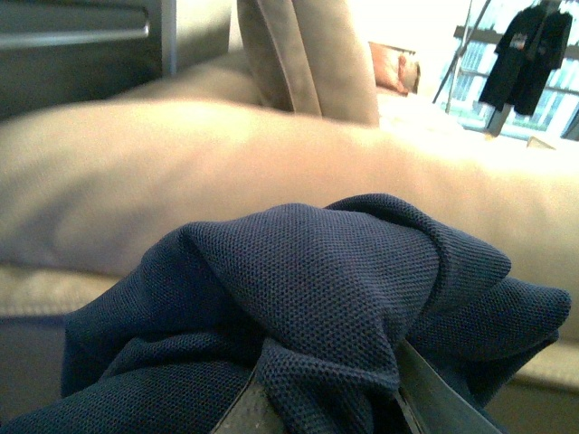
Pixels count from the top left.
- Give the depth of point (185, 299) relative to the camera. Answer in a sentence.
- The camera is 9.0 cm from point (185, 299).
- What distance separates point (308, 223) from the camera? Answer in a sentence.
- It's about 7.4 cm away.
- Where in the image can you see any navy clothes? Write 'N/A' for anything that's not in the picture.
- (343, 289)
